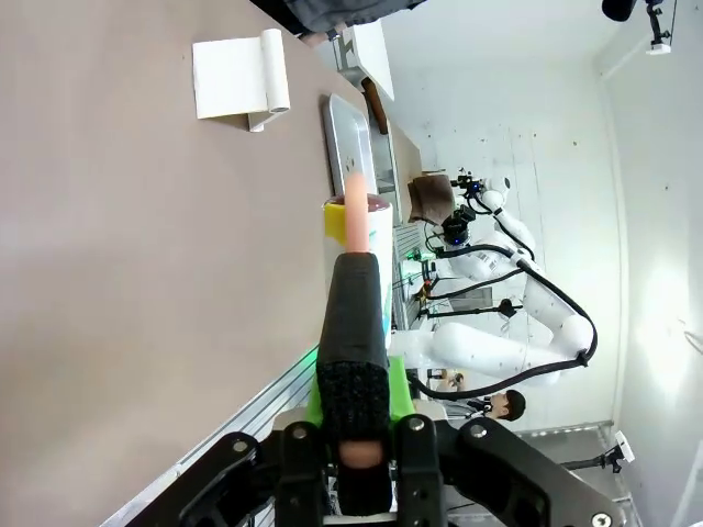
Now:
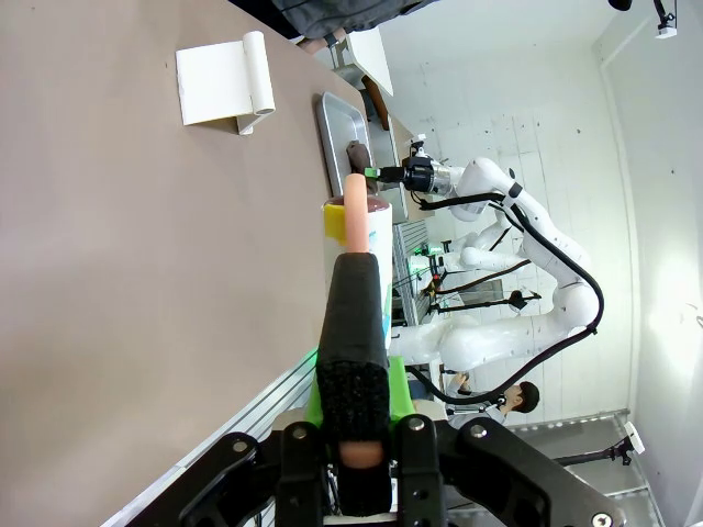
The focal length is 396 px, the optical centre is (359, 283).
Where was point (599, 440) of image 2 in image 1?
[583, 451]
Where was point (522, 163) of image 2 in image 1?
[517, 173]
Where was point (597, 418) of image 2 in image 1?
[580, 429]
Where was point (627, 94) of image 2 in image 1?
[625, 109]
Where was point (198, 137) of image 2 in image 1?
[210, 132]
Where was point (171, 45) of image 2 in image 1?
[188, 38]
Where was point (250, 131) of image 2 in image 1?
[261, 128]
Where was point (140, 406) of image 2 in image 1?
[145, 401]
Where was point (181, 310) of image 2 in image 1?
[189, 305]
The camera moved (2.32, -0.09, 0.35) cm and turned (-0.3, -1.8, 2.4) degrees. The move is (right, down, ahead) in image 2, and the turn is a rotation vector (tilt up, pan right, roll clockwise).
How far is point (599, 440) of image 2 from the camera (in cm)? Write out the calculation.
In image 1: (583, 451)
Lens distortion: too large to triangulate
Depth by eye ≈ 342.6 cm
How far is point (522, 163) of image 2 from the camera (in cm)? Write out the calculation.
In image 1: (517, 173)
Lens distortion: too large to triangulate
Depth by eye ≈ 362.4 cm
